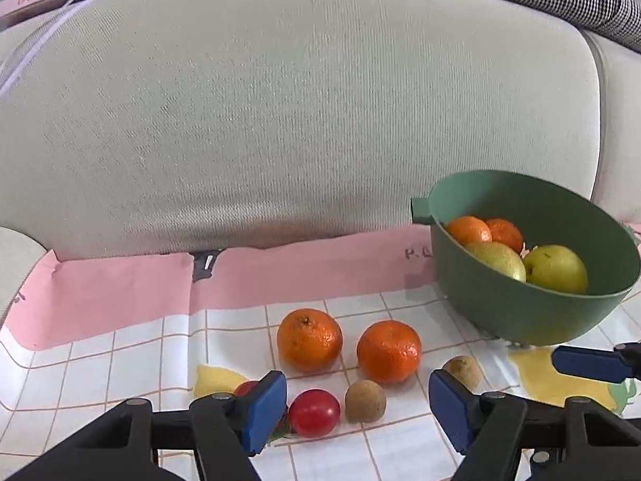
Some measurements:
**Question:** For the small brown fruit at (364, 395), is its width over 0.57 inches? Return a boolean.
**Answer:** True

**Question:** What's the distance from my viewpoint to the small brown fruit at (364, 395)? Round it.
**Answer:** 10 inches.

